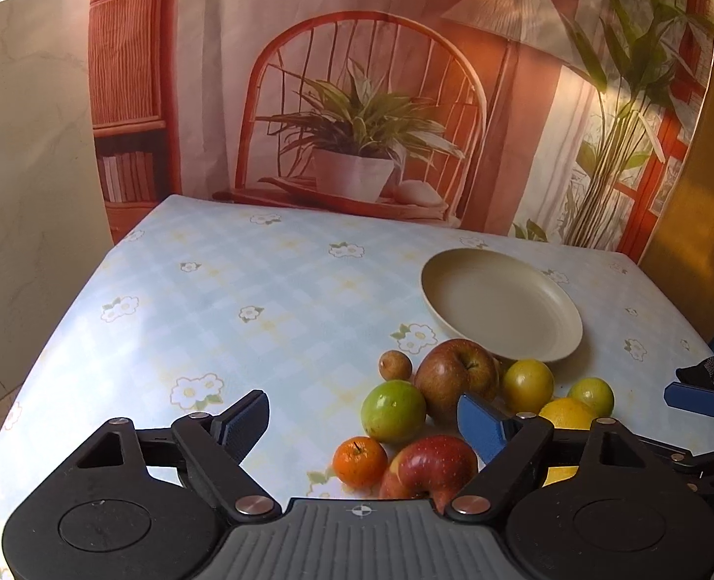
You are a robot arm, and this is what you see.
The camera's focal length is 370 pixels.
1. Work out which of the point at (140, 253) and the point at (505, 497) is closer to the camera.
the point at (505, 497)
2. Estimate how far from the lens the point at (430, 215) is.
660 millimeters
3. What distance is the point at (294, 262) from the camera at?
430 millimeters
